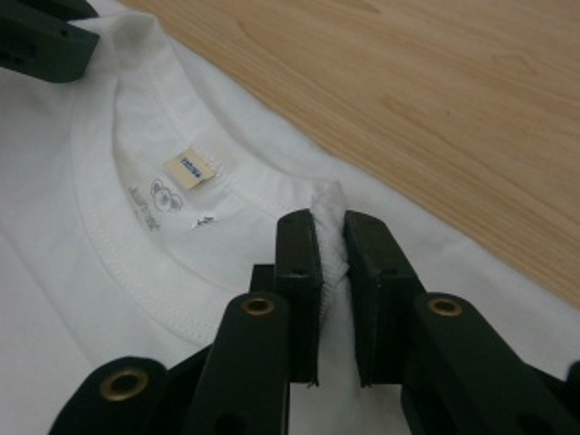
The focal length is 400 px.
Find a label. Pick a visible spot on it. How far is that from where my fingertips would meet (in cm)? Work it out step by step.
Where the fingertips would meet: at (324, 240), depth ≈ 11.2 cm
Label: at (187, 167), depth ≈ 14.2 cm
Ahead = object depth - fingertip depth = 14.2 - 11.2 = 3.0 cm
Right of the fingertips ≈ -4.7 cm
Down from the fingertips ≈ -2.4 cm
Total distance = √(ahead² + right² + down²) = √(3.0² + (-4.7)² + (-2.4)²) = 6.1 cm
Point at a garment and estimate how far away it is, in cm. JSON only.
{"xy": [96, 278], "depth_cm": 12.0}
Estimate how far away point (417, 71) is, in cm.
18.6
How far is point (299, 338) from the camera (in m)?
0.08
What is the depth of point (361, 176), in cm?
13.9
